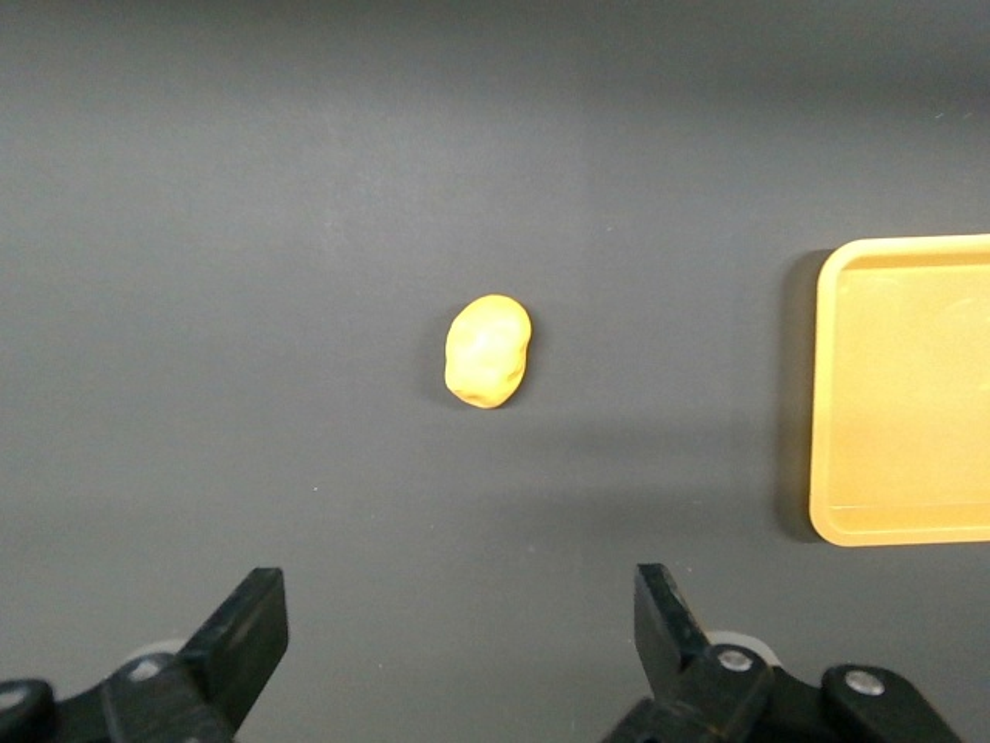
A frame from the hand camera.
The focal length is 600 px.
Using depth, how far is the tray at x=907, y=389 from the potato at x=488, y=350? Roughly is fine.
About 374 mm
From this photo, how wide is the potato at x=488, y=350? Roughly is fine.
About 68 mm
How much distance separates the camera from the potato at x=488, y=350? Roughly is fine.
About 469 mm
